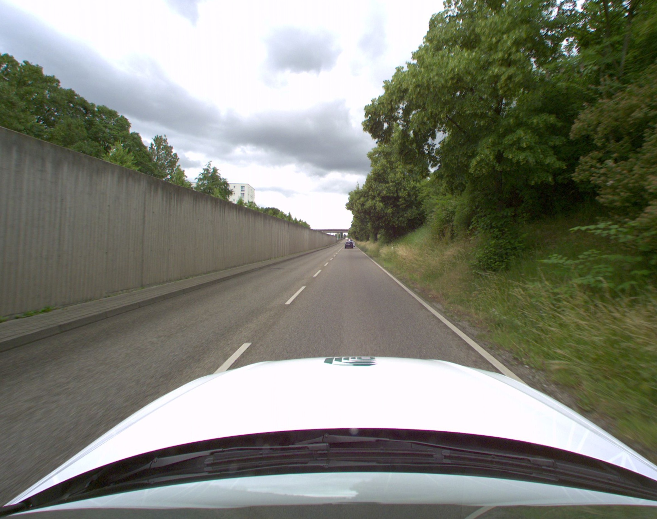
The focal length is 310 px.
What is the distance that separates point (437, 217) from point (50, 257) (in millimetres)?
14837

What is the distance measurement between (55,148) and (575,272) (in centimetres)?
994

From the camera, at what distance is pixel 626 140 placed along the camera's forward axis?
177 inches

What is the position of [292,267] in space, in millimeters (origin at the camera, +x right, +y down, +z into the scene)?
(-2048, 435, 18635)

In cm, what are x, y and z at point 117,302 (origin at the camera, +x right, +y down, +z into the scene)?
(-479, 95, 750)

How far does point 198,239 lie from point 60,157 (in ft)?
20.6

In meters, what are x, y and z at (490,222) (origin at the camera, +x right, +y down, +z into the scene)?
(4.53, -1.02, 8.41)

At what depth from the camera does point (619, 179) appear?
4265 mm

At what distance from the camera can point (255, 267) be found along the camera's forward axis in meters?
17.4

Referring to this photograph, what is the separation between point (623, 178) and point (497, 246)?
4003 millimetres

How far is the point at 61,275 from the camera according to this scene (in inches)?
269

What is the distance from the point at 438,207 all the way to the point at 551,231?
32.0ft

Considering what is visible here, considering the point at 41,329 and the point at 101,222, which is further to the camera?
the point at 101,222

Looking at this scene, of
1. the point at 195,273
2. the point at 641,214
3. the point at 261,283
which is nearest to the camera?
the point at 641,214

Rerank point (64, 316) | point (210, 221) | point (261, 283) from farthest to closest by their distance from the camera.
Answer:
point (210, 221) → point (261, 283) → point (64, 316)

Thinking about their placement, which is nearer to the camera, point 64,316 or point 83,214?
point 64,316

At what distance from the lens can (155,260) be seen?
9988 millimetres

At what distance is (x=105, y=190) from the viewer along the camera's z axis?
310 inches

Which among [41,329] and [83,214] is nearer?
[41,329]

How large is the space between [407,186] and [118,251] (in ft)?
71.6

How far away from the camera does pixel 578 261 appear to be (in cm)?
551

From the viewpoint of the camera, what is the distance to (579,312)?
12.2ft

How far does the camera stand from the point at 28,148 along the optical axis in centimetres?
597
